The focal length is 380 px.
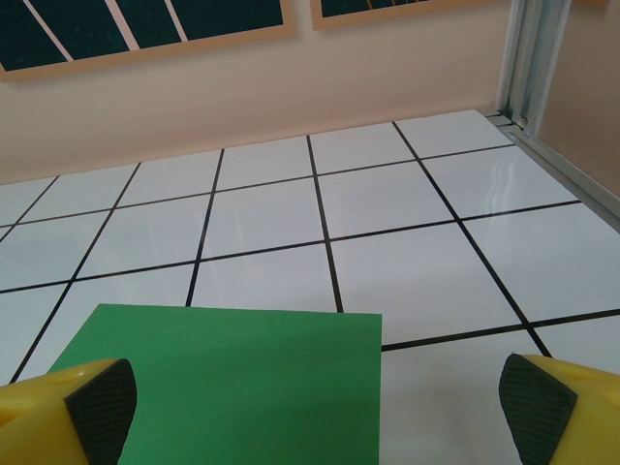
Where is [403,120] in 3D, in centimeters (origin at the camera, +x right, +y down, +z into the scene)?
(10.9, -13.5, 44.4)

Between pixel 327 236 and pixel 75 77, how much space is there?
351 mm

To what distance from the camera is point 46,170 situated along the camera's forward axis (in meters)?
0.475

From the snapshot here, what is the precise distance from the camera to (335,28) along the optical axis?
0.417 m

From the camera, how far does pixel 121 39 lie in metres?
0.405

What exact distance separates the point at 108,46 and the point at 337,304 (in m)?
0.379

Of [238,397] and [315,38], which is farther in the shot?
[315,38]

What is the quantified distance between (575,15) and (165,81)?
0.433m

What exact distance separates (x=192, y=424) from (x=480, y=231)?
22.7 cm

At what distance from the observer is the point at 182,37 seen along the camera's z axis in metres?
0.409

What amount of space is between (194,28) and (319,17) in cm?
13.4

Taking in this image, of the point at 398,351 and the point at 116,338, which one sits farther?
the point at 116,338

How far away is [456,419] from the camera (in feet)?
0.581

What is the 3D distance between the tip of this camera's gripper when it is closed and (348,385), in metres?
0.114

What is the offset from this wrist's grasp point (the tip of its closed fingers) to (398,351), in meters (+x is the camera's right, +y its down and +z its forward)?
(0.047, 0.029, 0.117)

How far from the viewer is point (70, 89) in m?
0.429

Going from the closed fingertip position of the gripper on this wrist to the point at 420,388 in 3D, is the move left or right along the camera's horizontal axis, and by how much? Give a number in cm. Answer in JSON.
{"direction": "right", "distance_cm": 5.4}

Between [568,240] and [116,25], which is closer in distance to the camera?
[568,240]

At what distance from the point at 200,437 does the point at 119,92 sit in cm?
39.8

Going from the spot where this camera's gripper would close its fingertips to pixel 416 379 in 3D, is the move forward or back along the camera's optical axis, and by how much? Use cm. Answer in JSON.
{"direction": "forward", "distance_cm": 10.3}

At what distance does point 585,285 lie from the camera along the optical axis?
228mm

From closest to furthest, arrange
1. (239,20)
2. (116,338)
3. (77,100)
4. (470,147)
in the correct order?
(116,338) → (470,147) → (239,20) → (77,100)

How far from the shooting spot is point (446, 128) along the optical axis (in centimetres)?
41.7

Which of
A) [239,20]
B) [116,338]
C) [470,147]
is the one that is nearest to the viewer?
[116,338]

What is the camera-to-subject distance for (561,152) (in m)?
0.386

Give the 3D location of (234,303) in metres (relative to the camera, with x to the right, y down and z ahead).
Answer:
(-0.050, 0.045, 0.254)

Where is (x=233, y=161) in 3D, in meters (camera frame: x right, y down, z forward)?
(-0.083, -0.083, 0.420)
